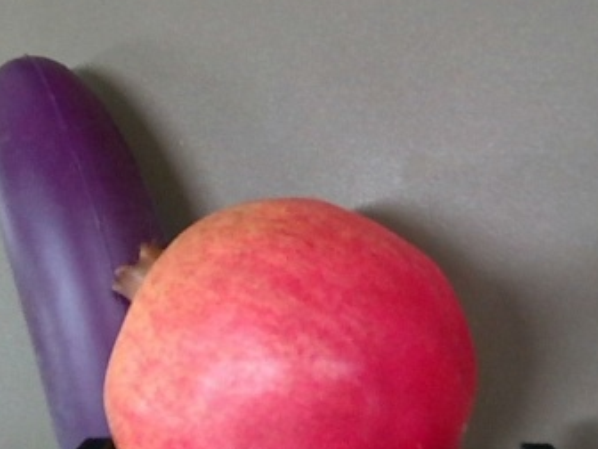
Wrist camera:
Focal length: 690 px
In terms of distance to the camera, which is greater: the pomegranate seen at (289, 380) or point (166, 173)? point (166, 173)
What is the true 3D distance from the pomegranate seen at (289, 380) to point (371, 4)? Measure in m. 0.114 m
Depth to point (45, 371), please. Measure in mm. 189 mm
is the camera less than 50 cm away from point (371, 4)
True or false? true
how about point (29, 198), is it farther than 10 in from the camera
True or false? false
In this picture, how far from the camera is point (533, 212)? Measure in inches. 6.7 in
